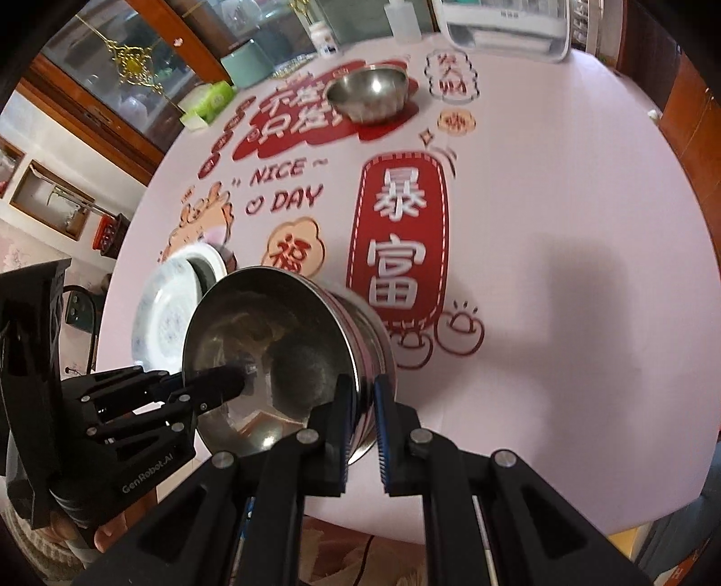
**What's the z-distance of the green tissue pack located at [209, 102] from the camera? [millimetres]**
Looks like 459 mm.

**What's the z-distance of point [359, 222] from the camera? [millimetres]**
Looks like 275 mm.

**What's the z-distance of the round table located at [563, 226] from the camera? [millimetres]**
Looks like 209 mm.

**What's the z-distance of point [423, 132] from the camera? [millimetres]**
Looks like 286 mm.

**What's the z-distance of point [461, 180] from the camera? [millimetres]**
Looks like 254 mm.

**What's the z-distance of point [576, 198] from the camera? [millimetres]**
Looks like 209 mm.

